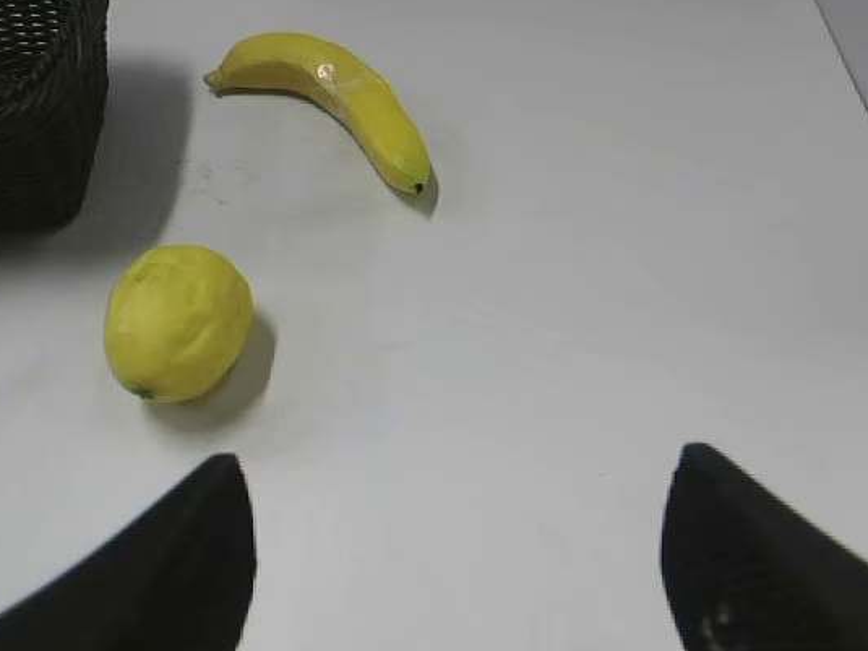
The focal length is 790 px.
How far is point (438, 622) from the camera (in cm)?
34.4
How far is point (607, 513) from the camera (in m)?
0.370
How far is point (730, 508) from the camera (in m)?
0.099
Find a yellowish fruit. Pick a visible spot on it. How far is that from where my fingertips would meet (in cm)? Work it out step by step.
Where the fingertips would meet: at (464, 517), depth ≈ 12.1 cm
Yellowish fruit: at (179, 322), depth ≈ 37.9 cm
Ahead = object depth − fingertip depth = 37.9 − 12.1 = 25.8 cm
Right of the fingertips ≈ -13.8 cm
Down from the fingertips ≈ -3.9 cm
Distance = √(ahead² + right² + down²) = √(25.8² + (-13.8)² + (-3.9)²) = 29.5 cm
